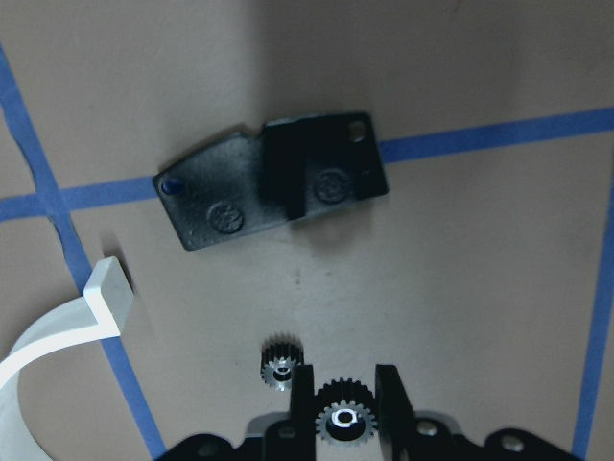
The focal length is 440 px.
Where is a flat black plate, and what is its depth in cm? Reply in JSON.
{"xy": [274, 183], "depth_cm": 17.1}
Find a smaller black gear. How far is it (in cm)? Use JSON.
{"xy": [280, 362], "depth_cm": 20.6}
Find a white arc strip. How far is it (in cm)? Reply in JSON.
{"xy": [58, 331], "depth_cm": 18.1}
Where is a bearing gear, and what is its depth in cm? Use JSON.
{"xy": [343, 419], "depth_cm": 15.0}
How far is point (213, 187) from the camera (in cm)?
17.1
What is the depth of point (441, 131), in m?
0.178
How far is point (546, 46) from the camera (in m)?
0.167
